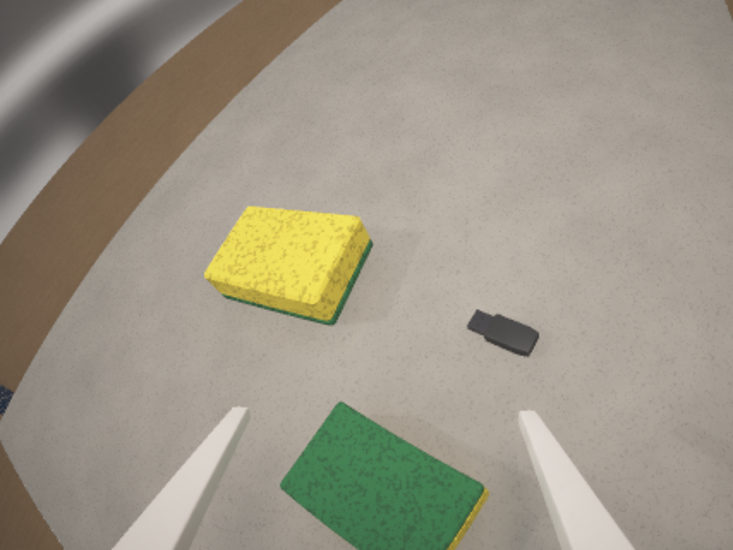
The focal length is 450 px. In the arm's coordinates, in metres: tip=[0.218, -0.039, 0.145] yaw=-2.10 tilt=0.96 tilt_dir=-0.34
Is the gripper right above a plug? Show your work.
Plug: at (503, 332)
Where the gripper would land, going straight down: (413, 447)
Gap right in the image ≈ 0.047 m
Gap up in the image ≈ 0.063 m
Image right, in the arm's axes = (cos(yaw), sin(yaw)) = (cos(-2.10), sin(-2.10)) = (-0.505, -0.863)
Image up, in the arm's axes = (-sin(yaw), cos(yaw)) = (0.863, -0.505)
Move = gap right · image right + gap up · image up = 0.047 · (-0.505, -0.863) + 0.063 · (0.863, -0.505) = (0.031, -0.072) m
Target = tip + move = (0.218, -0.039) + (0.031, -0.072) = (0.249, -0.111) m
Length of the move = √(0.031² + (-0.072)²) = 0.078 m
Lined up (within 0.02 m)? 0.078 ≥ 0.02, so no
